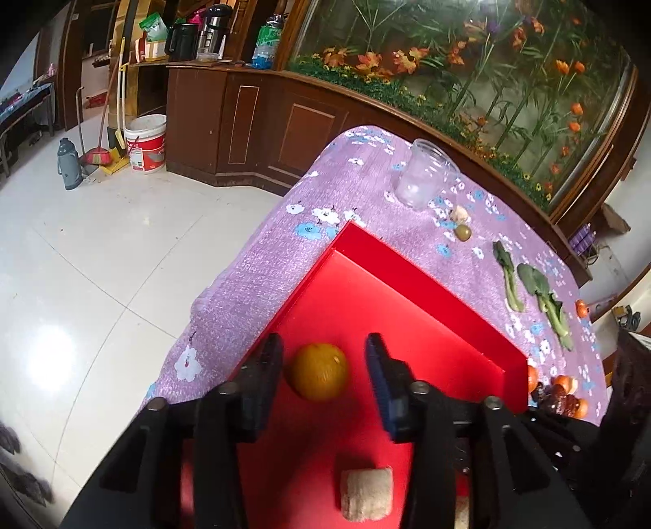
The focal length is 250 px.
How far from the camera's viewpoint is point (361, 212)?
274 millimetres

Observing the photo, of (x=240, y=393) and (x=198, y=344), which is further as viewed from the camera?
(x=198, y=344)

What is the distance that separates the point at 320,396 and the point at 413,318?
114 millimetres

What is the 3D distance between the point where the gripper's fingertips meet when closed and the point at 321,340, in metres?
0.029

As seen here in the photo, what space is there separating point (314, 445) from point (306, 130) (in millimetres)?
1336

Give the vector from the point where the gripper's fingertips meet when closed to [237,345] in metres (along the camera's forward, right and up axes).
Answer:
(0.016, -0.054, -0.010)

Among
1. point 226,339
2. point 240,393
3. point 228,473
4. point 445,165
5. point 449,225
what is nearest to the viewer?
point 228,473

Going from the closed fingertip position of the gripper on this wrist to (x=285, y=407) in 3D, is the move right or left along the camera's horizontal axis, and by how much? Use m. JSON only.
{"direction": "left", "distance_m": 0.022}

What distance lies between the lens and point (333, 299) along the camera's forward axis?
0.594ft

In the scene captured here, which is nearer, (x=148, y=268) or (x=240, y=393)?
(x=240, y=393)

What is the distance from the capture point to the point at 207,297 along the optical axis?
6.68 inches

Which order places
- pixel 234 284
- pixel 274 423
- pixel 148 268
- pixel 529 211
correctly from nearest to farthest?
pixel 274 423 → pixel 234 284 → pixel 148 268 → pixel 529 211

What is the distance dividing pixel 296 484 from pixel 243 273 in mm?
150

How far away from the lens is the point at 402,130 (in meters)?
1.029

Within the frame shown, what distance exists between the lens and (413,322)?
0.197m

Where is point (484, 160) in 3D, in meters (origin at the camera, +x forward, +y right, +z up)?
(1.034, 0.850, 0.604)

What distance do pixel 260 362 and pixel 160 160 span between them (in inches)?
69.18

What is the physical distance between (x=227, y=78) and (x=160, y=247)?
878mm

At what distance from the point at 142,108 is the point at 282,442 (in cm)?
201.7

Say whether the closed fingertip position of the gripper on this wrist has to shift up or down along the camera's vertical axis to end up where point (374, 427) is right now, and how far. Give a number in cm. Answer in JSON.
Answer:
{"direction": "down", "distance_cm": 6.2}

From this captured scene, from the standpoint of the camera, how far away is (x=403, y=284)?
0.202m

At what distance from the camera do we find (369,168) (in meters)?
0.354

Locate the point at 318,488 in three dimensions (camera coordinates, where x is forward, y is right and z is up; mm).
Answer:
(102, -4, -120)

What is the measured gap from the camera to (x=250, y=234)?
1232 millimetres

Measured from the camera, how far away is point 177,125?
1069mm

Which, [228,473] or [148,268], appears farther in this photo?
[148,268]

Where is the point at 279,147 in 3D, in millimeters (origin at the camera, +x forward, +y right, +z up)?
(1254, -253, 704)
